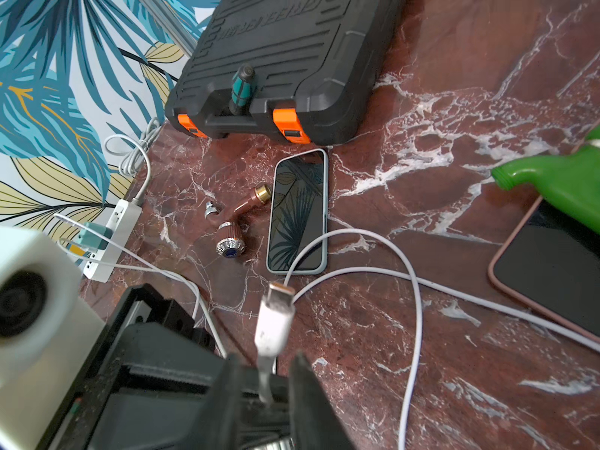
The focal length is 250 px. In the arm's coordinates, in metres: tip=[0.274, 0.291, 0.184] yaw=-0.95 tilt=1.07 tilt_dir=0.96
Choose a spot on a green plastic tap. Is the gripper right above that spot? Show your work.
Green plastic tap: at (556, 179)
Going straight down, the gripper lands at: (266, 365)
Offset right in the picture ≈ 0.158 m
Offset up in the picture ≈ 0.111 m
Picture right, in the arm's axes = (cos(yaw), sin(yaw)) = (cos(-0.95), sin(-0.95)) = (0.582, -0.813)
Picture up, in the arm's axes = (-sin(yaw), cos(yaw)) = (0.813, 0.582)
Move = offset right * picture right + offset up * picture up = 0.158 * (0.582, -0.813) + 0.111 * (0.813, 0.582) = (0.182, -0.064) m
New position = tip + move = (0.274, 0.291) + (0.182, -0.064) = (0.456, 0.227) m
Distance to move = sqrt(0.182^2 + (-0.064)^2) = 0.193 m
Lined up (within 0.02 m)? 0.193 >= 0.02, so no
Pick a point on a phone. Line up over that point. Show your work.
Phone: at (299, 208)
Going straight down, the gripper lands at: (266, 365)
Offset right in the picture ≈ -0.047 m (measured parallel to the ground, though from here the point appears right of the landing spot)
Offset up in the picture ≈ 0.164 m
Picture right, in the arm's axes = (cos(yaw), sin(yaw)) = (cos(-0.95), sin(-0.95)) = (0.582, -0.813)
Picture up, in the arm's axes = (-sin(yaw), cos(yaw)) = (0.813, 0.582)
Move = offset right * picture right + offset up * picture up = -0.047 * (0.582, -0.813) + 0.164 * (0.813, 0.582) = (0.106, 0.134) m
New position = tip + move = (0.274, 0.291) + (0.106, 0.134) = (0.380, 0.425) m
Distance to move = sqrt(0.106^2 + 0.134^2) = 0.171 m
Lined up to begin with (within 0.02 m)? 0.171 >= 0.02, so no
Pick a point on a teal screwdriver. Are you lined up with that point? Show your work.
Teal screwdriver: at (244, 78)
Going straight down, the gripper lands at: (266, 365)
Offset right in the picture ≈ -0.063 m
Offset up in the picture ≈ 0.282 m
Picture right, in the arm's axes = (cos(yaw), sin(yaw)) = (cos(-0.95), sin(-0.95)) = (0.582, -0.813)
Picture up, in the arm's axes = (-sin(yaw), cos(yaw)) = (0.813, 0.582)
Move = offset right * picture right + offset up * picture up = -0.063 * (0.582, -0.813) + 0.282 * (0.813, 0.582) = (0.193, 0.215) m
New position = tip + move = (0.274, 0.291) + (0.193, 0.215) = (0.467, 0.506) m
Distance to move = sqrt(0.193^2 + 0.215^2) = 0.289 m
Lined up (within 0.02 m)? 0.289 >= 0.02, so no
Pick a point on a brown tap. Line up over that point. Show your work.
Brown tap: at (224, 219)
Going straight down, the gripper lands at: (266, 365)
Offset right in the picture ≈ -0.157 m
Offset up in the picture ≈ 0.175 m
Picture right, in the arm's axes = (cos(yaw), sin(yaw)) = (cos(-0.95), sin(-0.95)) = (0.582, -0.813)
Picture up, in the arm's axes = (-sin(yaw), cos(yaw)) = (0.813, 0.582)
Move = offset right * picture right + offset up * picture up = -0.157 * (0.582, -0.813) + 0.175 * (0.813, 0.582) = (0.051, 0.229) m
New position = tip + move = (0.274, 0.291) + (0.051, 0.229) = (0.325, 0.520) m
Distance to move = sqrt(0.051^2 + 0.229^2) = 0.235 m
Lined up to begin with (within 0.02 m)? 0.235 >= 0.02, so no
